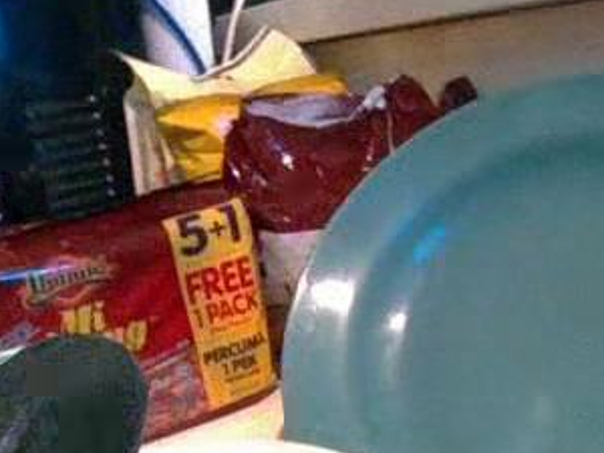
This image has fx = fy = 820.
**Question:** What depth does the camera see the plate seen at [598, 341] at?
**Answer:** about 12.5 inches

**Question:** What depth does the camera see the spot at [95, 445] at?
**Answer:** about 3.3 inches

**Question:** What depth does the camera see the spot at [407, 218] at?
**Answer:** about 14.5 inches

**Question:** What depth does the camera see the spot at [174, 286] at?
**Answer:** about 17.3 inches

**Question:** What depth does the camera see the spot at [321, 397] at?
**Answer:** about 13.1 inches

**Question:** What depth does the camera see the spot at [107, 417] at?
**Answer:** about 3.4 inches

